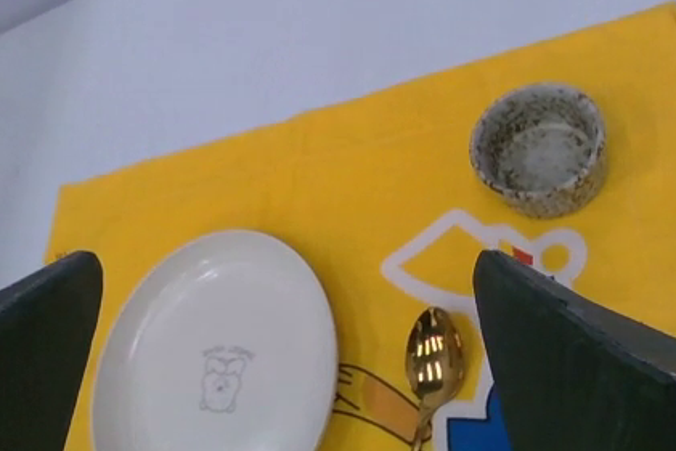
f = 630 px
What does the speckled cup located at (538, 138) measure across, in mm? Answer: About 71 millimeters.
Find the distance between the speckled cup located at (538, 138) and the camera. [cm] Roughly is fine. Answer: Around 38 centimeters.
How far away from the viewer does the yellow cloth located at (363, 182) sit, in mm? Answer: 438 millimeters or so.
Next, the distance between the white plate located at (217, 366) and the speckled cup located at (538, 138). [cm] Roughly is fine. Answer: Approximately 26 centimeters.
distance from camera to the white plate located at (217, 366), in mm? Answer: I'd estimate 431 millimeters.
